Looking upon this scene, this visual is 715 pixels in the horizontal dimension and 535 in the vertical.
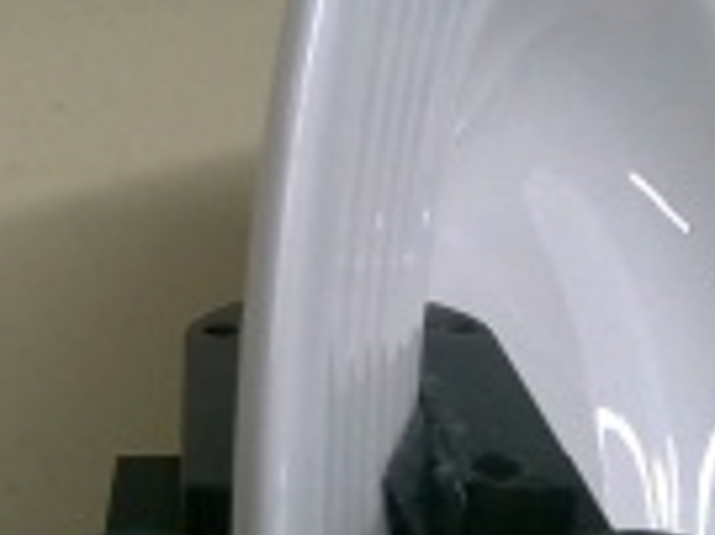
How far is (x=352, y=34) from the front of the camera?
82 mm

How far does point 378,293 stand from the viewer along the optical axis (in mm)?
85

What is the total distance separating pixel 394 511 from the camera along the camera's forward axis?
8.3 cm

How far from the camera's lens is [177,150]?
0.169 m

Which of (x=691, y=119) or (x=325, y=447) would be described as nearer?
(x=325, y=447)

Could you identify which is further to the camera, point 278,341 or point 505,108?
point 505,108

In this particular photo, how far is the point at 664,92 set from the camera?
187mm

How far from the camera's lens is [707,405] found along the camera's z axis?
0.197 metres

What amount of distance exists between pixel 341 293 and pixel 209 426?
1.9 centimetres

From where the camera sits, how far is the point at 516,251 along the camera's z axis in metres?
0.175

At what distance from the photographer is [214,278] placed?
16.4cm

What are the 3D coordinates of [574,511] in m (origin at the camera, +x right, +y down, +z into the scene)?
(0.015, 0.017, 0.080)

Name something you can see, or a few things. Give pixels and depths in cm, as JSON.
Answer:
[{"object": "plate", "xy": [574, 278], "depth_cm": 18.5}]

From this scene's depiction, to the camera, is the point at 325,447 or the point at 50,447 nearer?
the point at 325,447

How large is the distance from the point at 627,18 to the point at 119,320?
0.088 m

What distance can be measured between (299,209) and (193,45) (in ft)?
0.369

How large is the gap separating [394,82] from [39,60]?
0.266ft

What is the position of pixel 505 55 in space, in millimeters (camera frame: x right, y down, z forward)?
(20, -29, 165)
